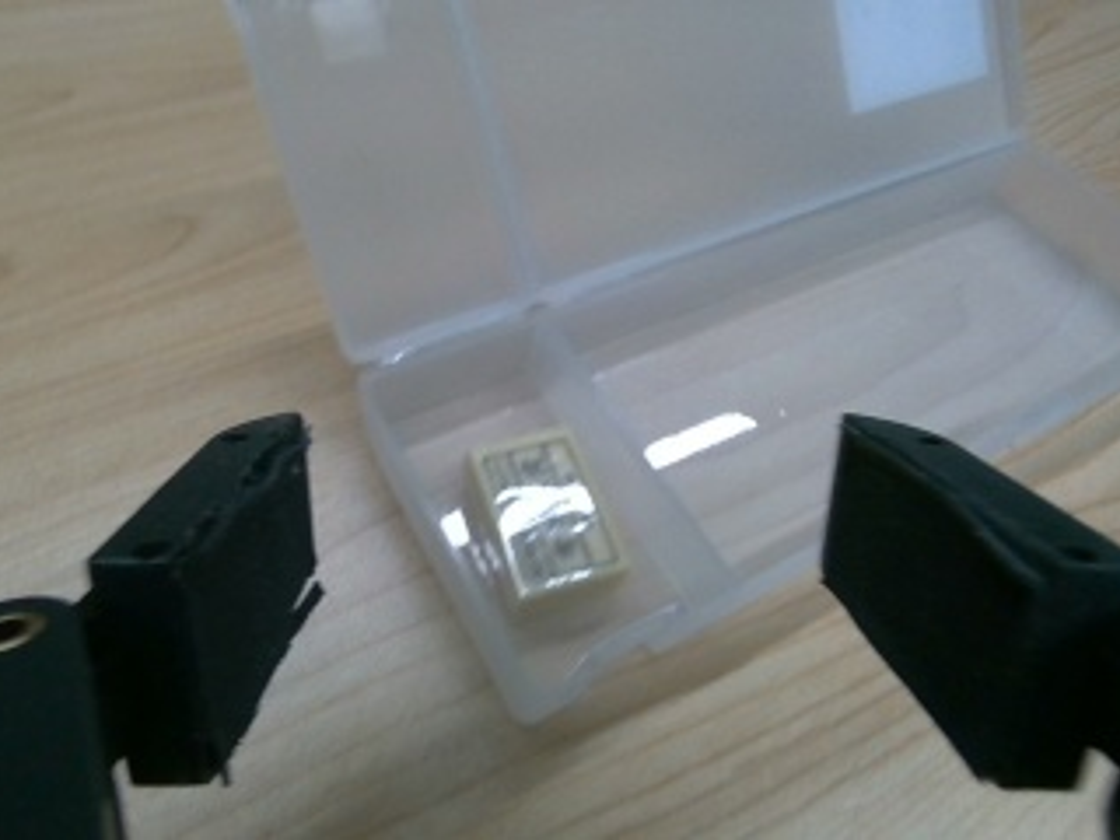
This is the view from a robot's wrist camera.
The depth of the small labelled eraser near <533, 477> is 0.15 m.
